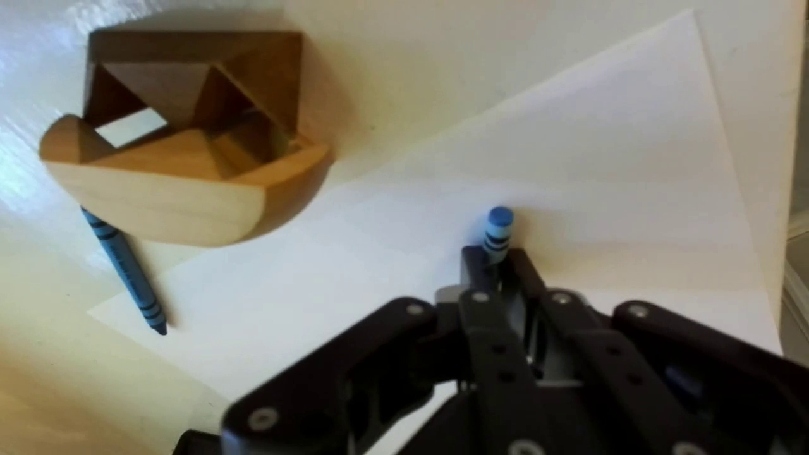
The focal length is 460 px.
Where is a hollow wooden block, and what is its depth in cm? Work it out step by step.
Pixel: (157, 202)
Endpoints: (185, 244), (186, 31)
Size in pixels = sqrt((186 - 185)^2 + (244 - 31)^2) = 213 px
Physical size: about 5.7 cm
Distance from the camera = focal length * physical size / size in pixels = 460 * 5.7 / 213 = 12.3 cm
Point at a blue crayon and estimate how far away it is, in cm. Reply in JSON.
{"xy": [498, 230], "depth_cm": 15.3}
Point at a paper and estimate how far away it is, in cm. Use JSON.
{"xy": [645, 157], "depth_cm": 13.5}
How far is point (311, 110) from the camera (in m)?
0.141
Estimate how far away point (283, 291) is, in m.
0.202
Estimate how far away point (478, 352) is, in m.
0.096
